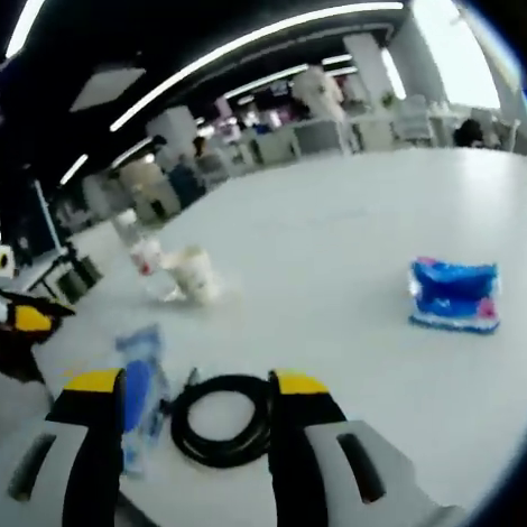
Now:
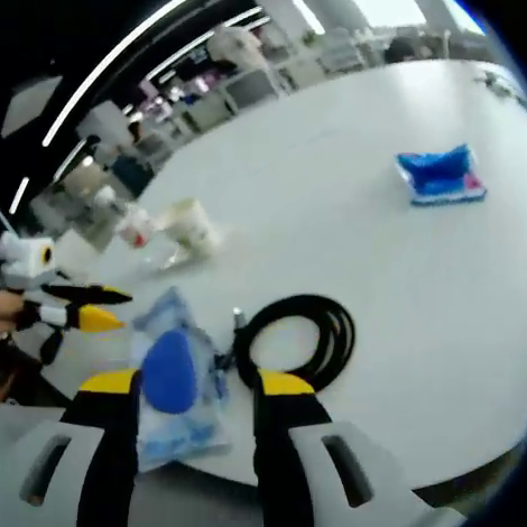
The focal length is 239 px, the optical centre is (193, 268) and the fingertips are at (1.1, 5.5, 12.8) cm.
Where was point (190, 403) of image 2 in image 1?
[127, 428]
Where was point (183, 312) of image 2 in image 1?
[157, 349]
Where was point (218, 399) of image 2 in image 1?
[148, 435]
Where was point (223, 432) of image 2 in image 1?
[142, 462]
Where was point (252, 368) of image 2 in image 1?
[185, 424]
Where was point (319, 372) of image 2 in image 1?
[239, 450]
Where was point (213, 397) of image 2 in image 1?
[145, 432]
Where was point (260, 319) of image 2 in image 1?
[212, 384]
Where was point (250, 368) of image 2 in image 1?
[183, 423]
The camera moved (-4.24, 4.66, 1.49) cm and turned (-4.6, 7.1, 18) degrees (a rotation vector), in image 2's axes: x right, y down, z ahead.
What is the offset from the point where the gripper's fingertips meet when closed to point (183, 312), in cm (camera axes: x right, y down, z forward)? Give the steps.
Match in image 1: (157, 349)
Lens distortion: small
Without the rotation = (157, 349) rotated by (4.6, -7.1, -18) degrees = (152, 341)
Parallax in x = 152 - 183 = -31 px
Pixels from centre = 152 - 193 = -41 px
Depth = (focal length × move right - pixels from centre × move ahead) / parallax = (239 × (-4.24) - (-41) × 1.49) / (-31) = (-1013.36 - (-61.09)) / (-31) = -952.27 / (-31) = 30.7 cm
Right of the camera = (x - centre x) × depth / focal length = (183 - 193) × 30.7 / 239 = -1.3 cm
Down from the camera = (y - centre y) × depth / focal length = (312 - 268) × 30.7 / 239 = 5.7 cm
Offset = (right, down, depth) - fingertips = (-1.3, 5.7, 30.7) - (1.1, 5.5, 12.8) = (-2.4, 0.2, 17.9) cm
Between the fingers? no
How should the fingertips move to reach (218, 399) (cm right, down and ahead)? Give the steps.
Match in image 1: (148, 435)
Lens distortion: large, but it mostly cancels out here
Without the rotation = (148, 435) rotated by (4.6, -7.1, -18) degrees = (170, 421)
Parallax in x = 170 - 218 = -48 px
Pixels from centre = 170 - 193 = -23 px
Depth = (focal length × move right - pixels from centre × move ahead) / parallax = (239 × (-4.24) - (-23) × 1.49) / (-48) = (-1013.36 - (-34.27)) / (-48) = -979.09 / (-48) = 20.4 cm
Right of the camera ≈ 2.4 cm
Down from the camera ≈ 12.7 cm
Offset = (right, down, depth) - fingertips = (2.4, 12.7, 20.4) - (1.1, 5.5, 12.8) = (1.3, 7.2, 7.6) cm
Between the fingers? no
